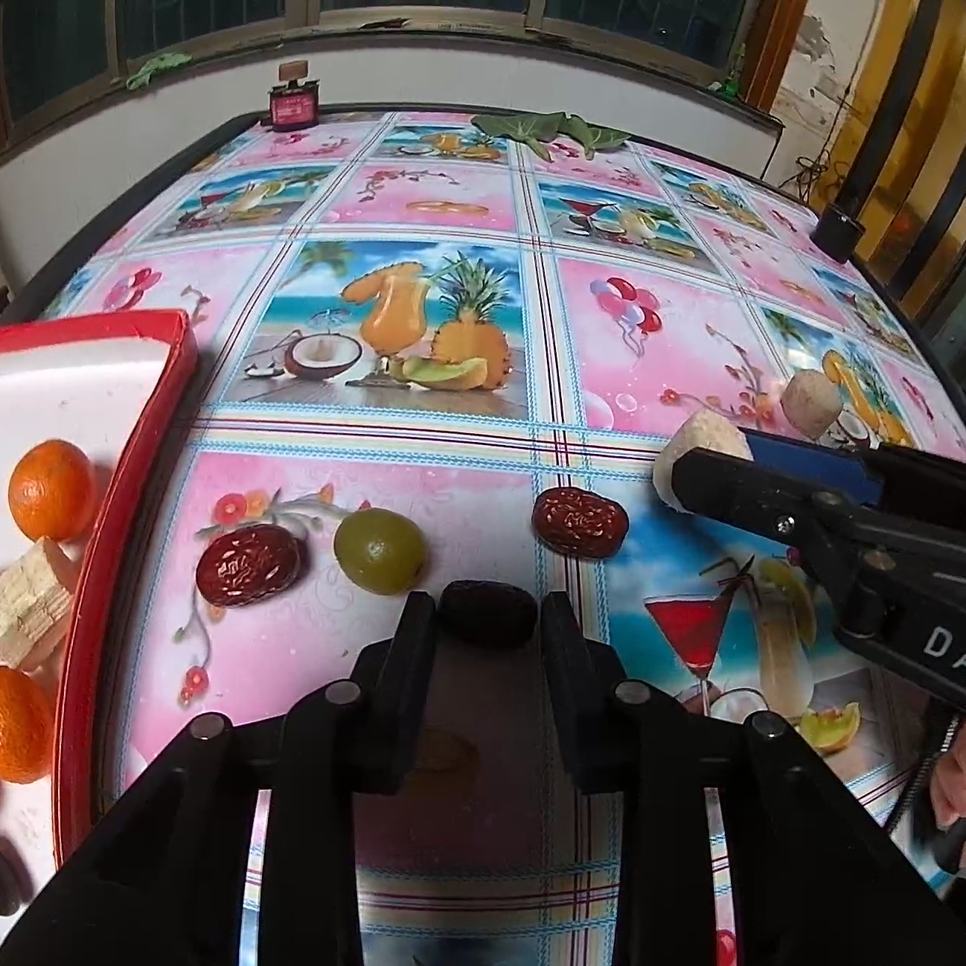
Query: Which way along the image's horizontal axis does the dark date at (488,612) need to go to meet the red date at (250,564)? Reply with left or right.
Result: Left
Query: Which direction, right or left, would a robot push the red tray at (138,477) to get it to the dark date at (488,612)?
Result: Right
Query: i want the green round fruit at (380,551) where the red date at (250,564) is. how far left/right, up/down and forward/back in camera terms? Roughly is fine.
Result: Left by 0.04 m, down by 0.00 m, back by 0.01 m
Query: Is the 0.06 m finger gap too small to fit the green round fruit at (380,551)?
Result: No
